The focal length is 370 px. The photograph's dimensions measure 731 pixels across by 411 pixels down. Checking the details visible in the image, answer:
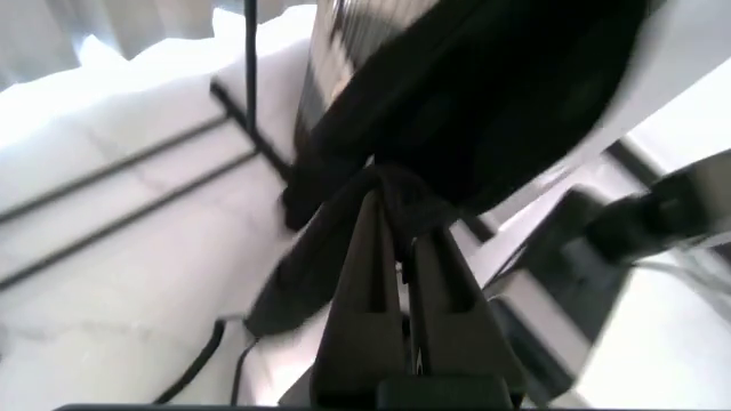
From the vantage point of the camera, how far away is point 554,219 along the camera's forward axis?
1.775 ft

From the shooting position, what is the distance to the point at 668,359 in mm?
1111

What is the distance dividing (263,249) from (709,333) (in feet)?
4.78

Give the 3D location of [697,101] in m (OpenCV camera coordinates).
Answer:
(1.039, -0.328, 1.149)

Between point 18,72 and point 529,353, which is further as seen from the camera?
point 18,72

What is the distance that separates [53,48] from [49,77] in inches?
3.12

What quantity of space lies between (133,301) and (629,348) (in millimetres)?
1324

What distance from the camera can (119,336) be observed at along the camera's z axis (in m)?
0.77

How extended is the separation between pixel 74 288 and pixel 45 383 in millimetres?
182

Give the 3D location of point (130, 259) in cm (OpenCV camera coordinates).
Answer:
(-52.5, 12.1, 84.1)

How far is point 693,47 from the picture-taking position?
1.784 feet

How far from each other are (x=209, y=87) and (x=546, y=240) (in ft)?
3.28

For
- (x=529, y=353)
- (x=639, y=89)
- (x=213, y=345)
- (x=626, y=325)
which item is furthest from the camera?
(x=626, y=325)

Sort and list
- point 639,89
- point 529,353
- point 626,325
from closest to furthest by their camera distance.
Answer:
point 529,353 → point 639,89 → point 626,325

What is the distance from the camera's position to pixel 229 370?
788 mm

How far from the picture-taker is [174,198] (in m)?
0.93

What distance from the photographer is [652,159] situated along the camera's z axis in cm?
131.4

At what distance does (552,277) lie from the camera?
1.610 feet

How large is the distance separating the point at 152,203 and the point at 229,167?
0.683 feet

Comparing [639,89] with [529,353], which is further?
[639,89]

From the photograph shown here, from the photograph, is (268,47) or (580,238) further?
(268,47)

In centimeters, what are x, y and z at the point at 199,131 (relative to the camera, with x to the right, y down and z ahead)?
(-45.1, -20.7, 103.1)

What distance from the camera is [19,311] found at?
74.3 centimetres
